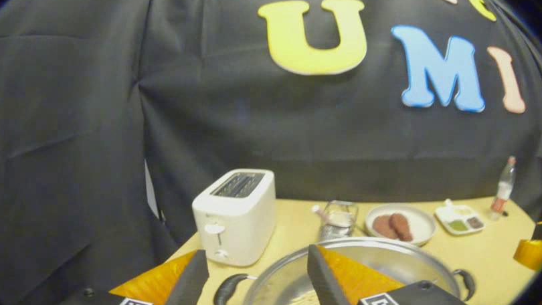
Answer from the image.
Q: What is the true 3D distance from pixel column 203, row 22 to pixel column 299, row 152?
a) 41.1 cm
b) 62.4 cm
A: b)
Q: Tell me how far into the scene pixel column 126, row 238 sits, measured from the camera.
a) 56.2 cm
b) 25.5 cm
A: a)
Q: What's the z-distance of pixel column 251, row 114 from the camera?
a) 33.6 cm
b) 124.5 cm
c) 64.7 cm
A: c)
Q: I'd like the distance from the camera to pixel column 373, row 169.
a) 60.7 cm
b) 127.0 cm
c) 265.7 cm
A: a)
